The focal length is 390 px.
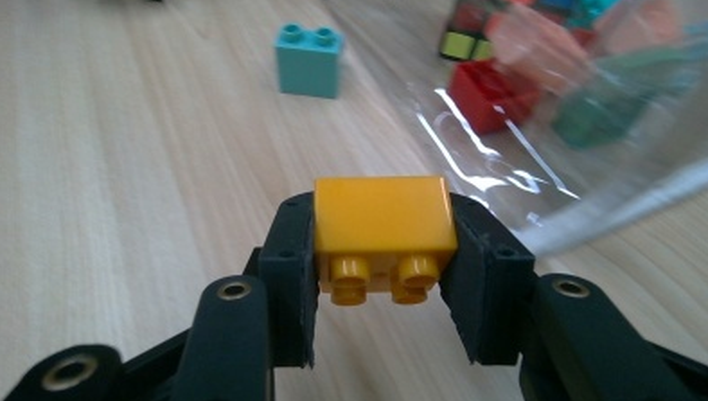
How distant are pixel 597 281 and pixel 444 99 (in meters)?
0.11

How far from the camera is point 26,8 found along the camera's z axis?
0.24 m

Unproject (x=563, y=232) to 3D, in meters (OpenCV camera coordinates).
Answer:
(0.076, 0.012, 0.144)

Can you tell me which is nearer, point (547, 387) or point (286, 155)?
point (547, 387)

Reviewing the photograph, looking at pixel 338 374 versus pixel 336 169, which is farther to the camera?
pixel 336 169

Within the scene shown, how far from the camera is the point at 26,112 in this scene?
19.1cm

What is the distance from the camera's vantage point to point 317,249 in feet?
0.28

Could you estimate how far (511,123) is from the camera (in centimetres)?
19.3

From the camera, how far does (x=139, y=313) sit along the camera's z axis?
0.456ft

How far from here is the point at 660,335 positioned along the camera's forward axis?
146mm

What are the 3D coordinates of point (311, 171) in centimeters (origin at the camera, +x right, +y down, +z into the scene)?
(-2.0, -1.3, 18.0)

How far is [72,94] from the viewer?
0.657 feet

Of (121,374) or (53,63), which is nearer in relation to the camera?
(121,374)

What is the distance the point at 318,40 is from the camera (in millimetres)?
186

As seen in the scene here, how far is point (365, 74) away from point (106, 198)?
14.5 cm

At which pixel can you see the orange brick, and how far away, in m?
(383, 225), 0.090 m

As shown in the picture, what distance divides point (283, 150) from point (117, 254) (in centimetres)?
8.3

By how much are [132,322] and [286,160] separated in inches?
3.58
